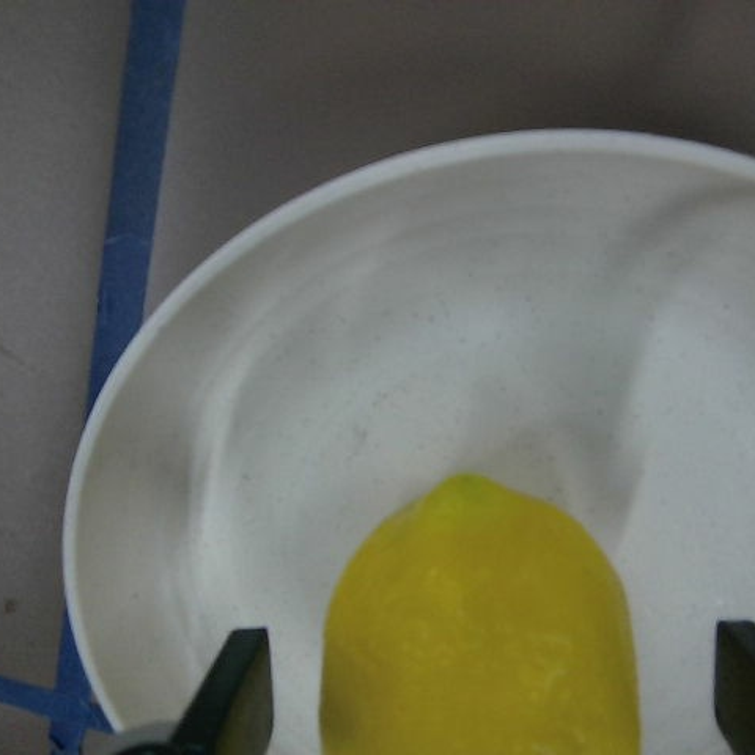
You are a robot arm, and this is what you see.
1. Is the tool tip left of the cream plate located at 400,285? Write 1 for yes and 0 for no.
0
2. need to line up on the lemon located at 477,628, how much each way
Left 5mm, up 23mm
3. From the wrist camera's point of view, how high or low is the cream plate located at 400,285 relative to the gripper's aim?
Up 78mm
